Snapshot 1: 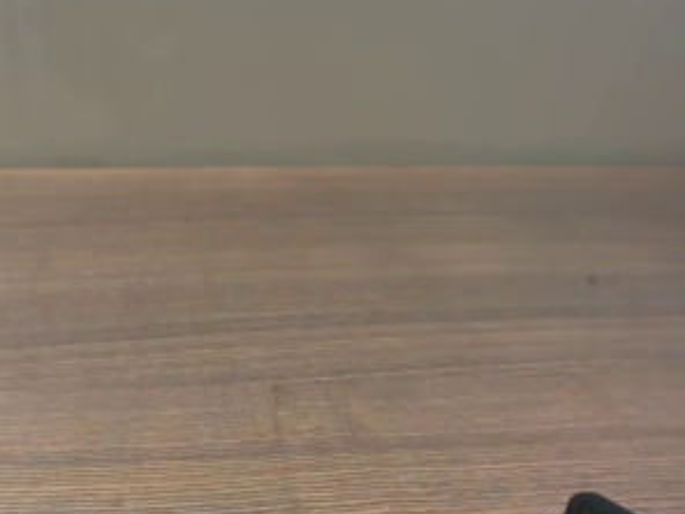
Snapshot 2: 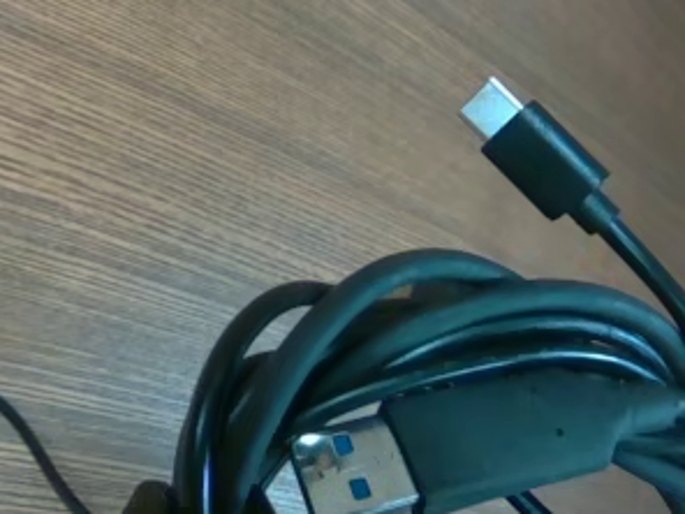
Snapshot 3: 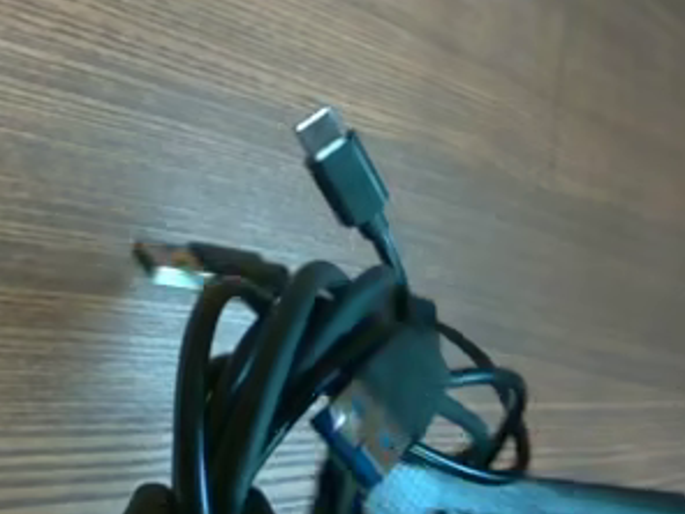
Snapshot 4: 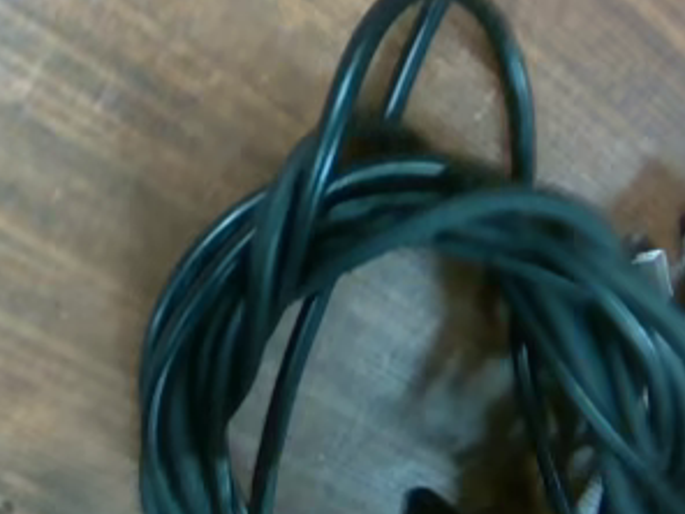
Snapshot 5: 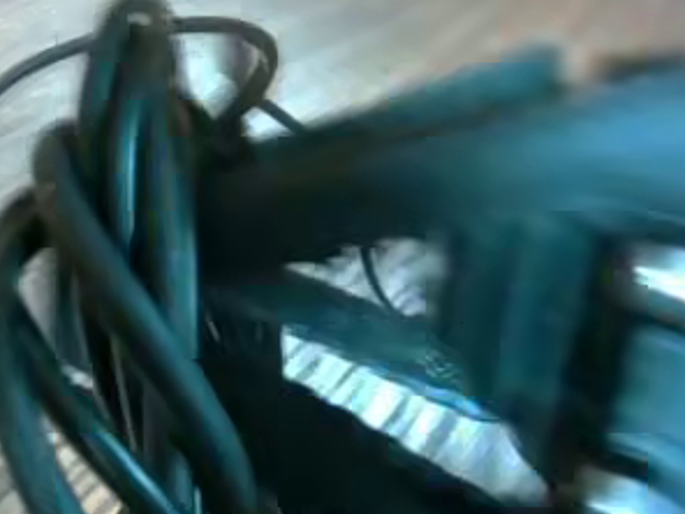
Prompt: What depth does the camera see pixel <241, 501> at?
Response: Approximately 7.5cm.

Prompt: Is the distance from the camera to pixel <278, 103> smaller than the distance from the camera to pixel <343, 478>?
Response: No.

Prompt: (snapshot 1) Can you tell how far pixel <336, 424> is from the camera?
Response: Approximately 36.7cm.

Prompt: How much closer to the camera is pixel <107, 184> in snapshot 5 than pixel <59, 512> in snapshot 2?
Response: 15.4cm.

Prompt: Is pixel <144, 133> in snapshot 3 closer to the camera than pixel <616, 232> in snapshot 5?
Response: No.

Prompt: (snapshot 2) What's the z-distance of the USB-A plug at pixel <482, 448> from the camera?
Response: Approximately 11.3cm.

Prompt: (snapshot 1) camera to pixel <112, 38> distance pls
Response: Approximately 55.7cm.

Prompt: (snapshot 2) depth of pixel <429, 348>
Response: Approximately 11.2cm.

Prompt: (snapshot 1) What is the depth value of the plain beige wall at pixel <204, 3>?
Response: Approximately 56.3cm.

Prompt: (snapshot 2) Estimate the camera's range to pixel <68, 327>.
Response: Approximately 24.1cm.

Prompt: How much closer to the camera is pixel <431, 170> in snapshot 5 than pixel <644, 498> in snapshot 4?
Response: 5.6cm.

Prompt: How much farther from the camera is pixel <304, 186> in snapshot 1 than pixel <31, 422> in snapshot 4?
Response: 49.2cm.

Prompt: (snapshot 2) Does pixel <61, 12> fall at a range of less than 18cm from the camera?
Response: No.

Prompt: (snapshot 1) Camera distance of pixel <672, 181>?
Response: Approximately 68.9cm.

